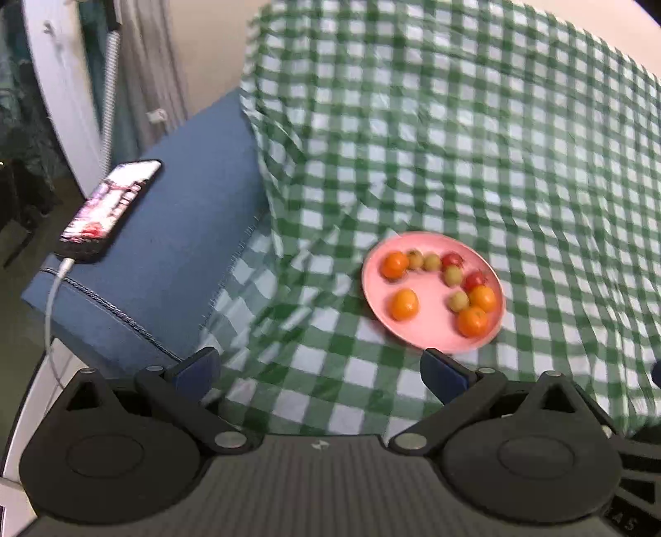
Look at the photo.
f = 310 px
Q1. does the point at (516, 377) exceed 60 cm in distance from the camera
A1. no

Q2. what is distance of the point at (263, 259) to the camera
Give it in cm.
A2. 40.2 cm

Q3. what is distance between the point at (516, 377) and the point at (263, 259)
Give it in cm.
A3. 36.0 cm

Q4. Tell me whether the point at (407, 141) is closer to the camera than the point at (145, 133).
A4. yes

Q5. Pick the farther one: the point at (381, 203) or the point at (122, 382).
A5. the point at (381, 203)

Q6. Say the depth of the point at (103, 62). Give it in cm.
A6. 48.2 cm

